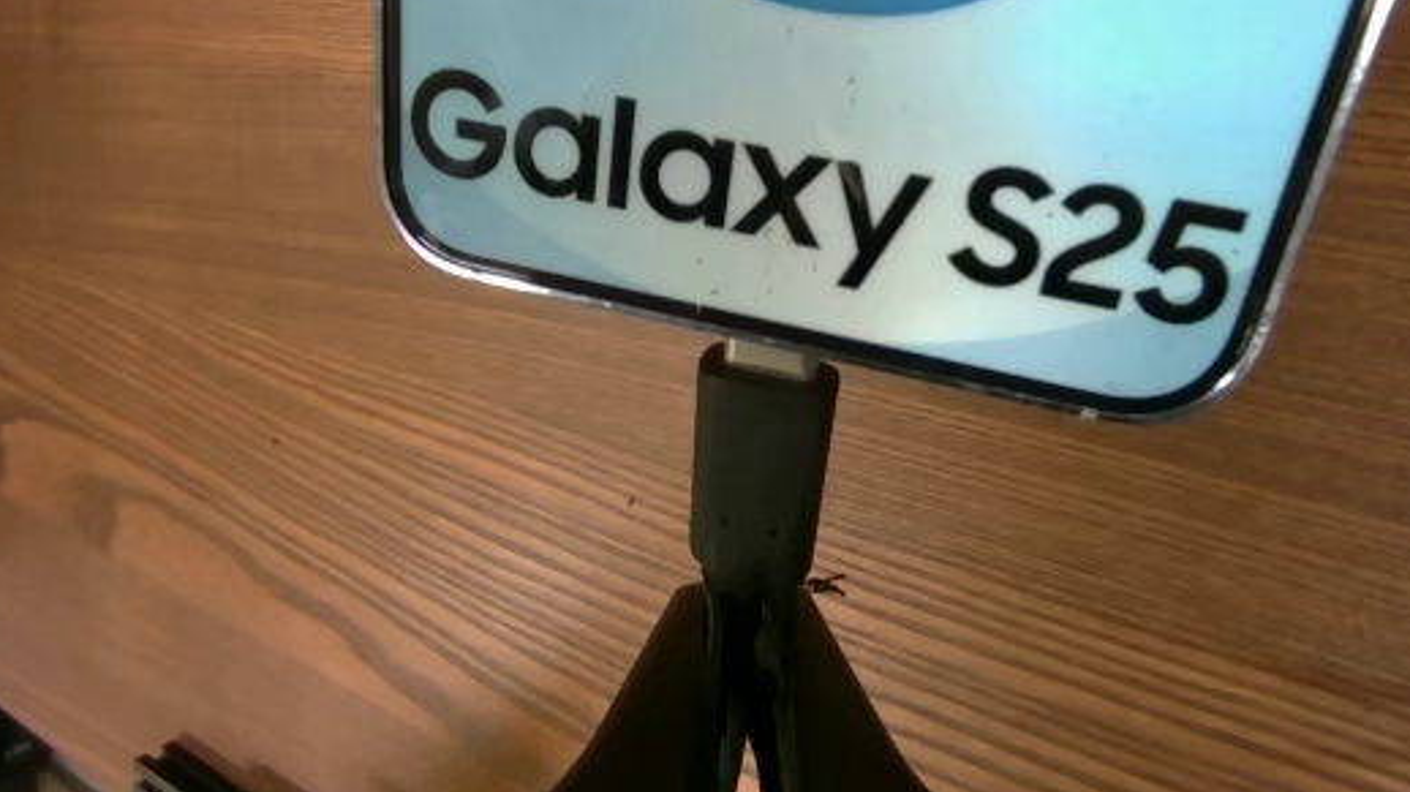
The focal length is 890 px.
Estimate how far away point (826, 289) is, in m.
0.07
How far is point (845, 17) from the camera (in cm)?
6.4
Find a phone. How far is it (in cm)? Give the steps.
Location: (872, 88)
Endpoints: (382, 117), (1346, 117)
Size in the image = 1346 - 382 = 964 px
Actual size ~ 7.2 cm
Depth = focal length * actual size / size in the image = 890 * 7.2 / 964 = 6.6 cm
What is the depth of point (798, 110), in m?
0.07
